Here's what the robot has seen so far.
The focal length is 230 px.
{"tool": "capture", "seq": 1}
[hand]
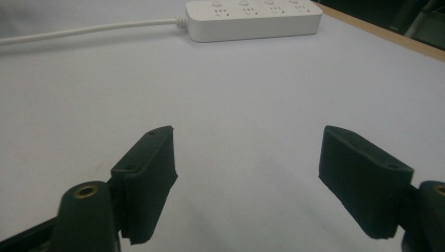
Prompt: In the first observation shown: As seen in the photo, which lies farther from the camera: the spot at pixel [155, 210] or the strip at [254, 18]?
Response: strip at [254, 18]

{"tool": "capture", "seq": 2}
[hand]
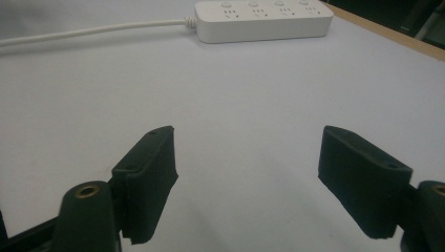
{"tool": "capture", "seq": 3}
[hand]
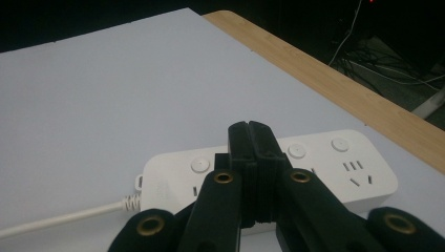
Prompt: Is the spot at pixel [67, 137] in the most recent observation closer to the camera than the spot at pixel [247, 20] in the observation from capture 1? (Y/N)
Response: Y

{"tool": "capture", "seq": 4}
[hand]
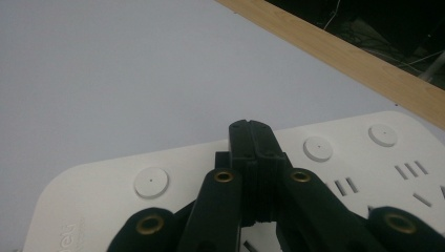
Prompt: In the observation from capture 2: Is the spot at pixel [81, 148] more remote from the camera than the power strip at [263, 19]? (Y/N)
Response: N

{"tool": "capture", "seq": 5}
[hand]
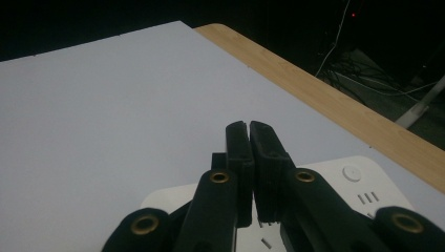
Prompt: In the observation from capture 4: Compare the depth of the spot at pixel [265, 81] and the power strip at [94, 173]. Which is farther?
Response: spot at pixel [265, 81]

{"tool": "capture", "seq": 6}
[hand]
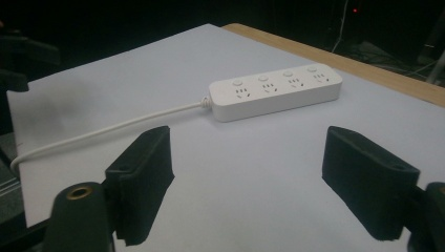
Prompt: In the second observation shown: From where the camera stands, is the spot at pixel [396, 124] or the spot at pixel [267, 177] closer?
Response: spot at pixel [267, 177]

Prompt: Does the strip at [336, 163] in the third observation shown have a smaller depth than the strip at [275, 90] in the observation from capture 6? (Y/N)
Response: Y

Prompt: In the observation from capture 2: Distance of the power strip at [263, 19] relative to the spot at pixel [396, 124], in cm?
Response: 20.2

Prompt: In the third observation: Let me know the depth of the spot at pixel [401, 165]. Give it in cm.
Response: 23.1

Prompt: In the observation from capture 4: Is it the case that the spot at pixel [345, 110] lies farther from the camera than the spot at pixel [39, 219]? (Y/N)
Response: Y

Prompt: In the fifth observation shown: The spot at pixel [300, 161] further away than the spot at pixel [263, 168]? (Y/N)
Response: Y

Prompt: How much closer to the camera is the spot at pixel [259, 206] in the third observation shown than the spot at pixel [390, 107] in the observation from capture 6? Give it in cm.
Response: 26.1

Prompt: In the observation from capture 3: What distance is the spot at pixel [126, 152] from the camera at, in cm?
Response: 23.0

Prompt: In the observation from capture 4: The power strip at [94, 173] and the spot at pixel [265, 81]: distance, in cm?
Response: 15.1

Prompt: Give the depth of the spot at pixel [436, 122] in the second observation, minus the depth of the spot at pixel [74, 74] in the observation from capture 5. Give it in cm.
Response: -6.9

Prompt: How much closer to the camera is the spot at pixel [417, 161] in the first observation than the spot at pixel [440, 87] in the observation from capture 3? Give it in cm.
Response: 118.2

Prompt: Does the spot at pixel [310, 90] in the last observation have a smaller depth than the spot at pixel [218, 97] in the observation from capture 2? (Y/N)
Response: N

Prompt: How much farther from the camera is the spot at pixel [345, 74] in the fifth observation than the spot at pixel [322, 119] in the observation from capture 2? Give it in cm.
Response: 139.4

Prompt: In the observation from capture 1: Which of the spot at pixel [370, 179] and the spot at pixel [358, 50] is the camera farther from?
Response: spot at pixel [358, 50]

